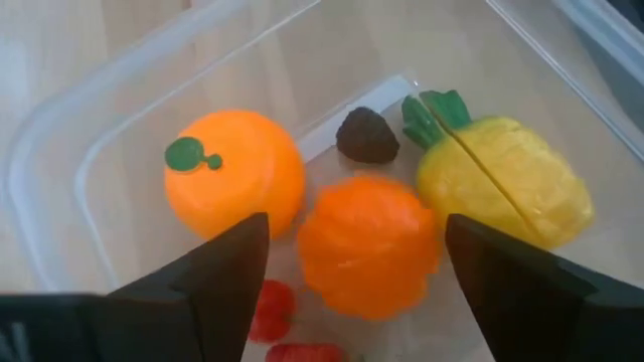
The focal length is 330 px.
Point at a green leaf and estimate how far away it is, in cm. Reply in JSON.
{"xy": [184, 154], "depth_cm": 11.0}
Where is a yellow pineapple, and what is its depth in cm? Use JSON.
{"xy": [503, 175], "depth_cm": 10.6}
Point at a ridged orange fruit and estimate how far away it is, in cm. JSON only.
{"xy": [367, 246], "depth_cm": 10.9}
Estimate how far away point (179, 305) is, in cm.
5.7
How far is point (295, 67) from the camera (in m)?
0.171
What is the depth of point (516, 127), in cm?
11.3
